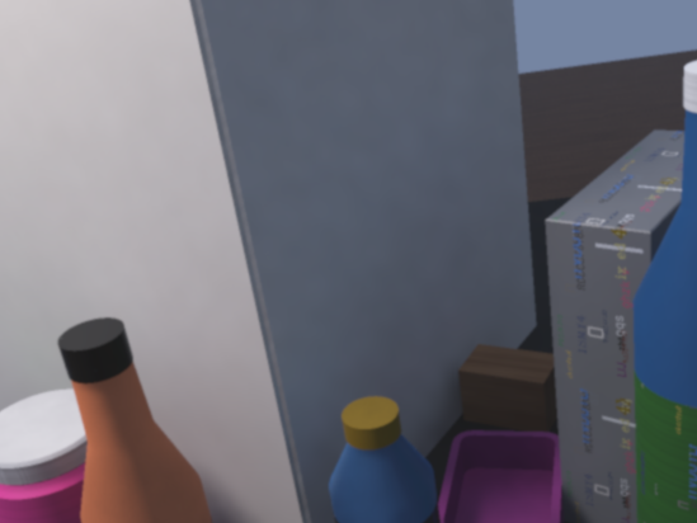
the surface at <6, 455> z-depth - 47.9 centimetres.
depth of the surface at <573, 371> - 52.4 centimetres.
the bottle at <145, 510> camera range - 41.3 centimetres.
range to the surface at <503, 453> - 62.6 centimetres.
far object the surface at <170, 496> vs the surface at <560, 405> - The surface at <560, 405>.
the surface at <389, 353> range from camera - 60.0 centimetres.
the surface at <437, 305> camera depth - 65.0 centimetres.
